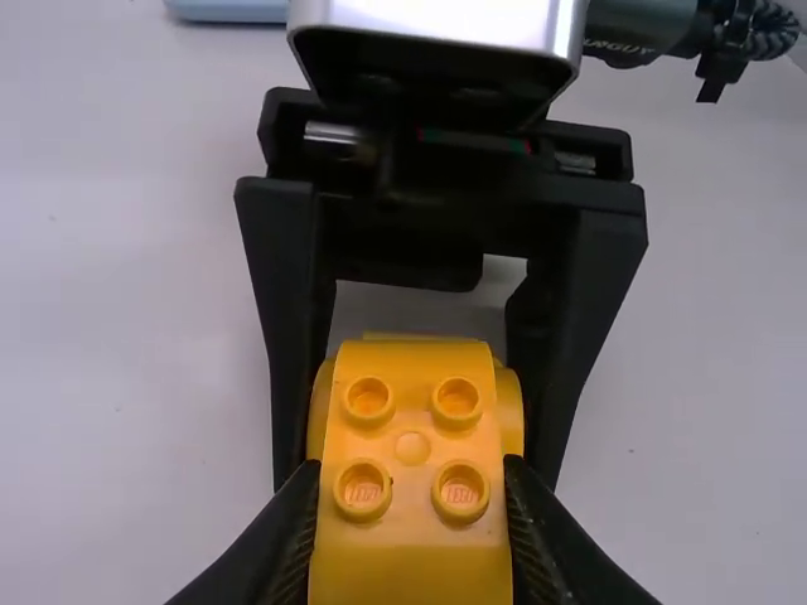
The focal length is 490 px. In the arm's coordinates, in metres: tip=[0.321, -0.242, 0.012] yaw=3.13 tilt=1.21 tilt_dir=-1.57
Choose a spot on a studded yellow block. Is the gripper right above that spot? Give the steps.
Studded yellow block: pixel (412, 449)
Where the gripper would land: (416, 485)
Gap right in the image: about -0.001 m
Gap up in the image: about 0.001 m
Image right, in the arm's axes = (cos(yaw), sin(yaw)) = (cos(3.13), sin(3.13)) = (-1.000, 0.012)
Image up, in the arm's axes = (-sin(yaw), cos(yaw)) = (-0.012, -1.000)
Move = gap right * image right + gap up * image up = -0.001 * (-1.000, 0.012) + 0.001 * (-0.012, -1.000) = (0.001, -0.001) m
Target = tip + move = (0.321, -0.242) + (0.001, -0.001) = (0.322, -0.243) m
Distance to move = sqrt(0.001^2 + (-0.001)^2) = 0.001 m
Lined up (within 0.02 m)? 0.001 < 0.02, so yes
